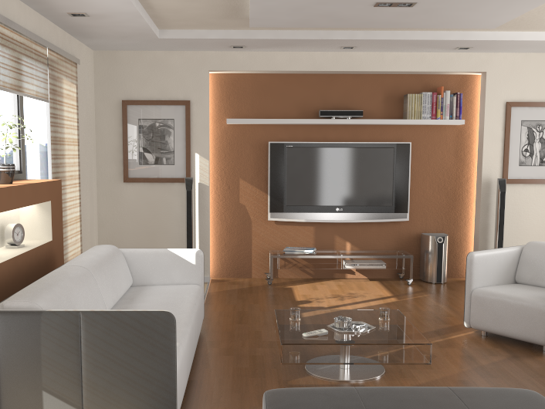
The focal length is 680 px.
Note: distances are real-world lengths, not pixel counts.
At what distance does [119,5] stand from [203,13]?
2.99ft

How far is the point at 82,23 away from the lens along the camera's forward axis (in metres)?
5.86

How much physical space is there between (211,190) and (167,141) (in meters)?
0.76

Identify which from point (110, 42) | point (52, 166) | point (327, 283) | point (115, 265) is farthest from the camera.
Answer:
point (327, 283)

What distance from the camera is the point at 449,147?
784 centimetres

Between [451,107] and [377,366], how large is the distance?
397 centimetres

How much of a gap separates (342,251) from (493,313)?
2607 millimetres

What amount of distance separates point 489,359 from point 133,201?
4225mm

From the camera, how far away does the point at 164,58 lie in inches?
291

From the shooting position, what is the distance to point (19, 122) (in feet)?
18.3

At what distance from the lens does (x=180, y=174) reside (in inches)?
295

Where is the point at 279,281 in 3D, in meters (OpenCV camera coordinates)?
(0.08, 0.86, 7.67)

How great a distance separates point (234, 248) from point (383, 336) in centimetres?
379

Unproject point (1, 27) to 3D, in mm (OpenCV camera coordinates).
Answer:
(-1790, -1169, 4545)

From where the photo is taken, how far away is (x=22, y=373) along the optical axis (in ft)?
10.7

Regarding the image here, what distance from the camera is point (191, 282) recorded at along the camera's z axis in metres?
5.45

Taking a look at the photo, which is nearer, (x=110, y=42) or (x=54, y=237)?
(x=54, y=237)

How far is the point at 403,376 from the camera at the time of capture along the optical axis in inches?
172

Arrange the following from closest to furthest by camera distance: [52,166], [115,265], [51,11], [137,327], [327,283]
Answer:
1. [137,327]
2. [115,265]
3. [51,11]
4. [52,166]
5. [327,283]

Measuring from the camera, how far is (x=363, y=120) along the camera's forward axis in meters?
7.59

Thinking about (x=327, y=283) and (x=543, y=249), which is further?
(x=327, y=283)

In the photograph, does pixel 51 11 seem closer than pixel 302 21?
Yes

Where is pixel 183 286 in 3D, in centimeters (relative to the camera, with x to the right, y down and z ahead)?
(-70, 65, 533)
